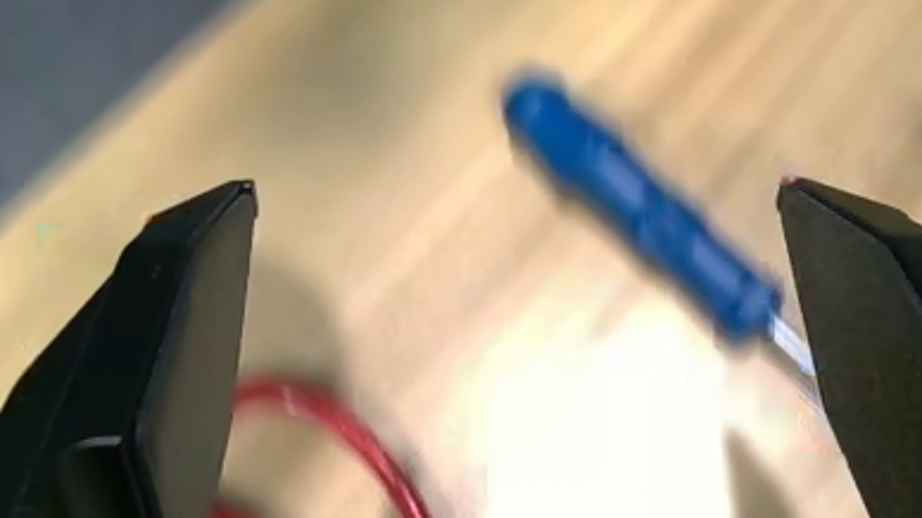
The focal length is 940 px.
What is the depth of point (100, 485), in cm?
8.2
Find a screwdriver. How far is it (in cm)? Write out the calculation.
Location: (581, 150)
Edge pixels: (647, 260), (695, 208)
Size in pixels = sqrt((695 - 647)**2 + (260 - 208)**2) = 71 px
True size ~ 1.7 cm
Distance from the camera = focal length * true size / size in pixels = 940 * 1.7 / 71 = 22.5 cm
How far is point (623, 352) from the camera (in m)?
0.22
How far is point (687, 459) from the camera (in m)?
0.21
